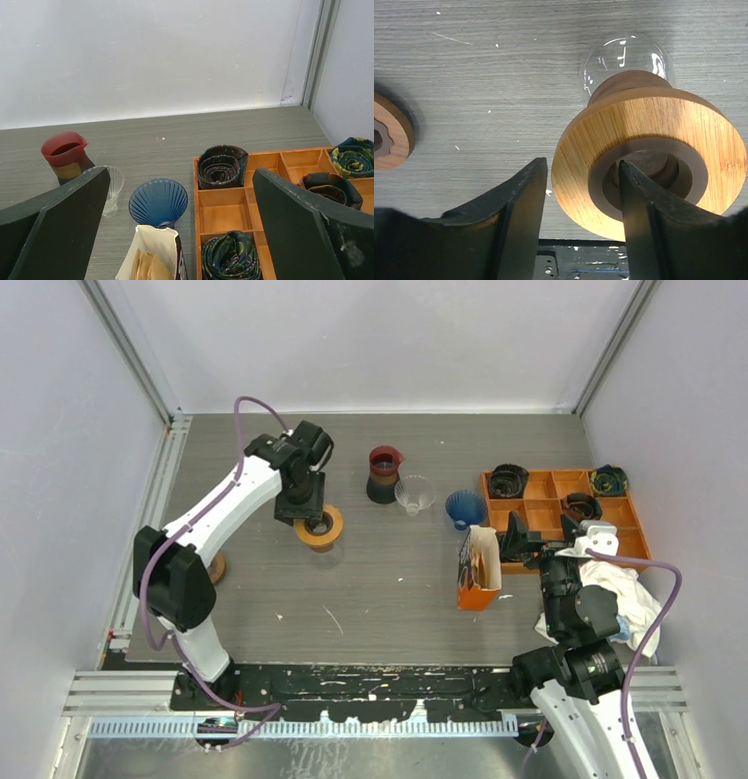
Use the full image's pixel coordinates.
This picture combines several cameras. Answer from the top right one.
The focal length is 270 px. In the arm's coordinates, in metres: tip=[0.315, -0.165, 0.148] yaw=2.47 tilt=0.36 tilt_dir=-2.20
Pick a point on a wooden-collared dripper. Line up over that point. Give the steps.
Wooden-collared dripper: at (669, 126)
Spot straight below the gripper: (580, 165)
Offset right in the image ≈ 0.041 m
Offset up in the image ≈ 0.034 m
Image right, in the arm's axes = (cos(yaw), sin(yaw)) = (cos(2.47), sin(2.47)) = (-0.783, 0.622)
Image up, in the arm's axes = (-sin(yaw), cos(yaw)) = (-0.622, -0.783)
Move = offset right × image right + offset up × image up = 0.041 × (-0.783, 0.622) + 0.034 × (-0.622, -0.783) = (-0.053, -0.001) m
New position = tip + move = (0.315, -0.165) + (-0.053, -0.001) = (0.262, -0.166) m
Distance to move = √((-0.053)² + (-0.001)²) = 0.053 m
Lined up already (within 0.02 m)? 0.053 ≥ 0.02, so no
